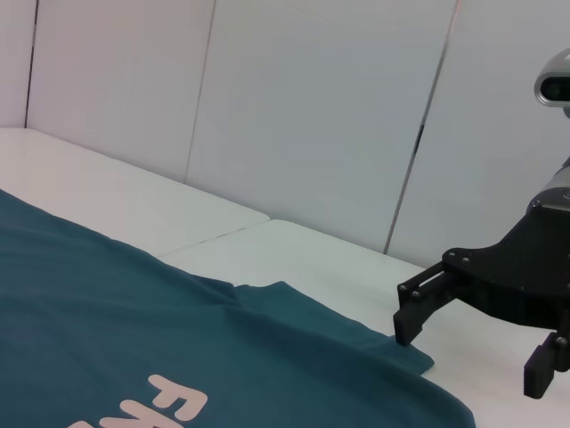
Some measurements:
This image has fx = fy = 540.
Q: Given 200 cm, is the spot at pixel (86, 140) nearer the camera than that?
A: Yes
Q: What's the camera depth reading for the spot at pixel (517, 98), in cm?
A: The spot at pixel (517, 98) sits about 73.9 cm away.
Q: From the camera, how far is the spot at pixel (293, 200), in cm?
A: The camera is 90.6 cm from the spot at pixel (293, 200).
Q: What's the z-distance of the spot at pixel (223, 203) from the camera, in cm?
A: Maybe 91.9 cm.
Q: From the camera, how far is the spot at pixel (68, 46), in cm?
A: The spot at pixel (68, 46) sits about 104.8 cm away.
